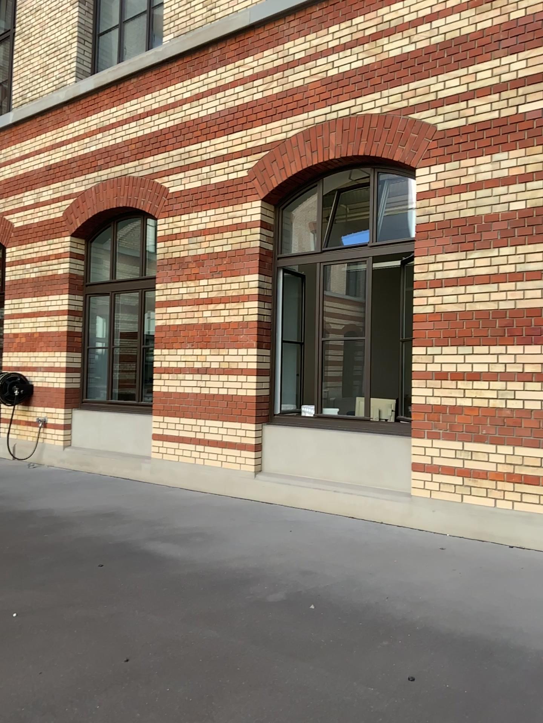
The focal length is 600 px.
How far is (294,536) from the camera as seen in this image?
4836 mm

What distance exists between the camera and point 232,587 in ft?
12.3

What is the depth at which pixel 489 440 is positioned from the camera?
190 inches

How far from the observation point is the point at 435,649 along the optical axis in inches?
117

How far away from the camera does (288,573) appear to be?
4.02 metres

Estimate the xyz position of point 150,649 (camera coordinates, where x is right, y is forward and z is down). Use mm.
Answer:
(-600, 2947, 1419)

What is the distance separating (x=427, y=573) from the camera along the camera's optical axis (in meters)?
4.00

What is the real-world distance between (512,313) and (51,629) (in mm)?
3815

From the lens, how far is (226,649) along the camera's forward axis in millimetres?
2951

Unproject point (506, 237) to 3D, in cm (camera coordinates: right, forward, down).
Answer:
(184, 476, -96)

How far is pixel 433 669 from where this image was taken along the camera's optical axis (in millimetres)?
2781

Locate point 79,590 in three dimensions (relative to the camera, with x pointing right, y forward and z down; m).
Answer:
(-1.18, 3.68, 1.41)

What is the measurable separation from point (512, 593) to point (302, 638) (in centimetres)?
142

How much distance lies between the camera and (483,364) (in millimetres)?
4887
